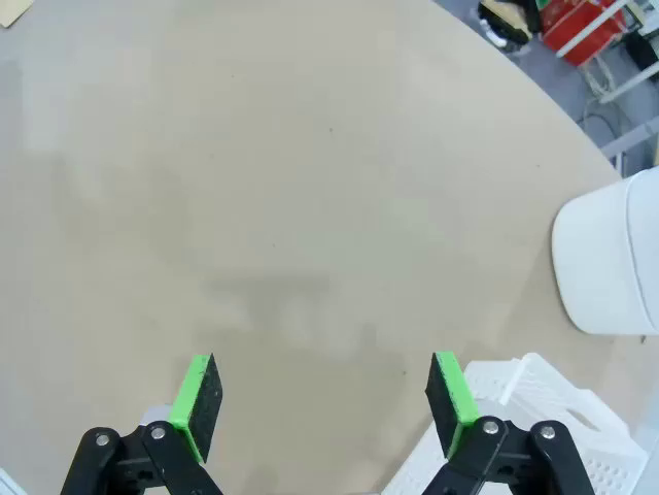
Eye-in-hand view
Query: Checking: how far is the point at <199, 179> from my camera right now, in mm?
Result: Maybe 248 mm.
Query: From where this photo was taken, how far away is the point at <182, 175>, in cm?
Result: Somewhere near 24.7 cm.
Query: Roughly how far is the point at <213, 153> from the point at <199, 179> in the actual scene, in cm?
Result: Somewhere around 2.2 cm.
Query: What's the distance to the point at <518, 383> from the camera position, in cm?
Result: I'd say 20.0 cm.
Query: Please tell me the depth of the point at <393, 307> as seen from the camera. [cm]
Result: Close to 26.1 cm.
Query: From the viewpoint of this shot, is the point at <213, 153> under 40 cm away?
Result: yep
